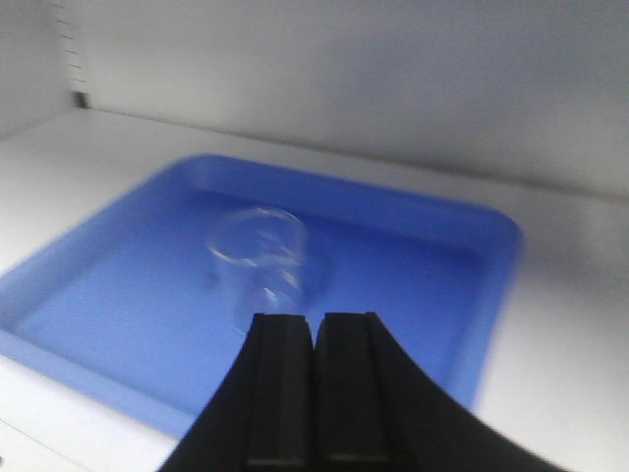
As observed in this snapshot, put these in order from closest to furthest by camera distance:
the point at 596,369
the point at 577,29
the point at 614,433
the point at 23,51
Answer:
the point at 614,433 < the point at 596,369 < the point at 577,29 < the point at 23,51

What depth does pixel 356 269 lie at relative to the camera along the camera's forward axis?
39.2 cm

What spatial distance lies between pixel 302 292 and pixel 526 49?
28.9 cm

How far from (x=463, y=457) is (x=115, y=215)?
399mm

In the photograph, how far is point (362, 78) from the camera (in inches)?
20.10

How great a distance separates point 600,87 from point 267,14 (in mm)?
329

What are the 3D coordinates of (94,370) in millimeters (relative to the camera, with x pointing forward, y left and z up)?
(314, 140, -95)

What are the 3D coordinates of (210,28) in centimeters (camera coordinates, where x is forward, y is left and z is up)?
(56.3, 11.8, 22.2)

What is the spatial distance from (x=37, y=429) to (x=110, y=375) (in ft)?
0.155

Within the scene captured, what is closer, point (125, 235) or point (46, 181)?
point (125, 235)

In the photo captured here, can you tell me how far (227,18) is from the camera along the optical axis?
546 mm

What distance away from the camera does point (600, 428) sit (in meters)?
0.277

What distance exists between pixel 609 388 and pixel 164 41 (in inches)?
22.59

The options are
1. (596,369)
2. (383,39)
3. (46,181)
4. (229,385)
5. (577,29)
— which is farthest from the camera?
(46,181)

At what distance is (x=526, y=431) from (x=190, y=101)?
529 millimetres

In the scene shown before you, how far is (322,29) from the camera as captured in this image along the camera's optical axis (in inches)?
19.82

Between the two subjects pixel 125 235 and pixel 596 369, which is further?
pixel 125 235

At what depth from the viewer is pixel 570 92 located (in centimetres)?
43.0

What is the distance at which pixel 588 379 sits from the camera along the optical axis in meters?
0.304

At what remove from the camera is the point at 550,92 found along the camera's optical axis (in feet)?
1.434

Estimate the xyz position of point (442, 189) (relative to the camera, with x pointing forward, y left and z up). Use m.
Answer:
(0.501, -0.133, 0.033)

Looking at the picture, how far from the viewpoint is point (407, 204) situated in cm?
41.9

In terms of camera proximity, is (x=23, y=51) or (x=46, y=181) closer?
(x=46, y=181)
